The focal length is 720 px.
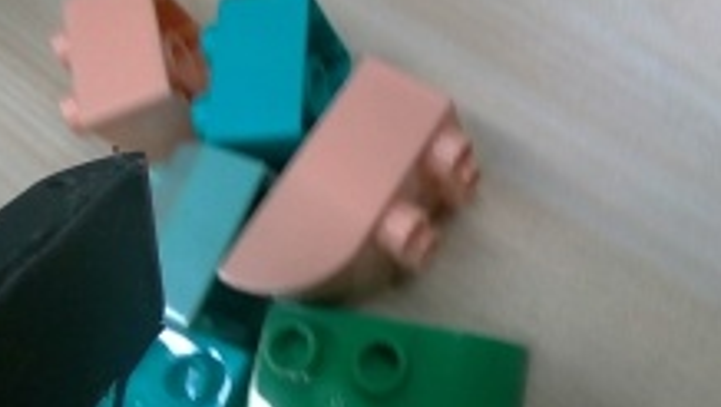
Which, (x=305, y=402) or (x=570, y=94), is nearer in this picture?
(x=305, y=402)

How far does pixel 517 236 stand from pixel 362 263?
0.04 metres

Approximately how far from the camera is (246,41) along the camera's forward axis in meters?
0.14

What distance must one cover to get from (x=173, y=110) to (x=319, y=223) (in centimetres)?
4.3

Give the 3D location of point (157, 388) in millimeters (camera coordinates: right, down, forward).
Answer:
(-36, 33, 138)

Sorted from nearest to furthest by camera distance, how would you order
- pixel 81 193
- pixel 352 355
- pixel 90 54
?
pixel 81 193 → pixel 352 355 → pixel 90 54

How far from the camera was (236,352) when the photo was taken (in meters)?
0.14

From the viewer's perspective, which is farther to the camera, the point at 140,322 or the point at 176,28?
the point at 176,28

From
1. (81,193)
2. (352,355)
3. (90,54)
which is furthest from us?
(90,54)

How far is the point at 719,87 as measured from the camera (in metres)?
0.14

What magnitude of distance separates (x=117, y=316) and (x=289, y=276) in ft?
0.15

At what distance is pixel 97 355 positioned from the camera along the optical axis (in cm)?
8.0

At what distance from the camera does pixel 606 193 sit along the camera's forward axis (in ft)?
0.48

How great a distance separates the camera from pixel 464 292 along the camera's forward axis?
149 millimetres

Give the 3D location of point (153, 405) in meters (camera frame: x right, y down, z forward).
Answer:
(-0.036, 0.036, 0.138)

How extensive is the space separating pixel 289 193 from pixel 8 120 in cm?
9.8

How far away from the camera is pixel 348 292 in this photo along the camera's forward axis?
0.14 meters

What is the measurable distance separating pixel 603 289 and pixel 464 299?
0.092 feet

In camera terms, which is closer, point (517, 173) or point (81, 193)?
point (81, 193)

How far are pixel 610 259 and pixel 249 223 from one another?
0.07 metres

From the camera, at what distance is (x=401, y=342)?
5.05 inches

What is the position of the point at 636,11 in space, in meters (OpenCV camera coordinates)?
(0.063, -0.043, 0.154)

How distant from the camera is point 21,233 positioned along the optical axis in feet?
0.23
